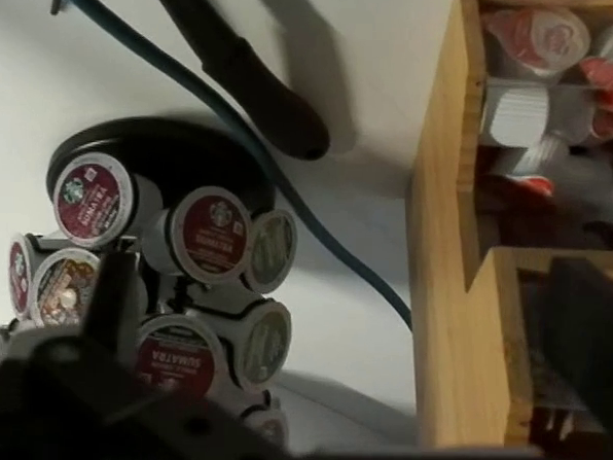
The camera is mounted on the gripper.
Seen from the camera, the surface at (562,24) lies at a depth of 33 centimetres.
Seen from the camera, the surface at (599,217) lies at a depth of 36 centimetres.
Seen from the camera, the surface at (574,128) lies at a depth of 34 centimetres.
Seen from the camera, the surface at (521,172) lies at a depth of 33 centimetres.
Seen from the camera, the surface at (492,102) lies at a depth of 32 centimetres.
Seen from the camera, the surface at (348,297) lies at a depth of 60 centimetres.
